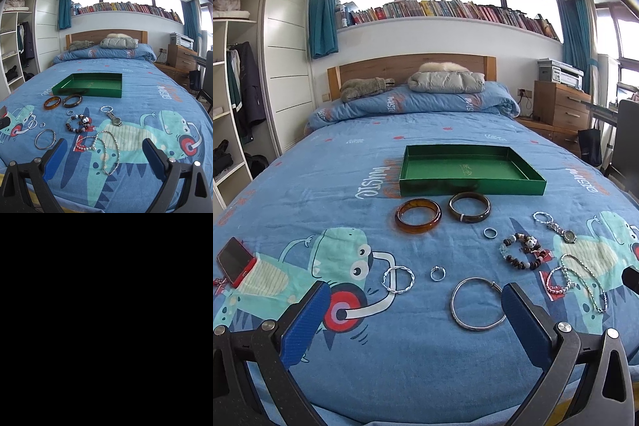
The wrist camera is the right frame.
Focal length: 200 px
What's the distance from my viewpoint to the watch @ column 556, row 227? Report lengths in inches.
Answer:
11.6in.
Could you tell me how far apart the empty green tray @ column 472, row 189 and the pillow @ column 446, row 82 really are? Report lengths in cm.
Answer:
118.5cm.
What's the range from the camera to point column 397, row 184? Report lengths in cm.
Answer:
42.1cm.
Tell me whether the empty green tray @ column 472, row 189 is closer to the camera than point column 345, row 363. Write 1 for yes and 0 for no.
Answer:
0
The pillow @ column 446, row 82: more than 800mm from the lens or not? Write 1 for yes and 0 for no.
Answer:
1
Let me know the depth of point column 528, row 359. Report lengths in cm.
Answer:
15.0cm.
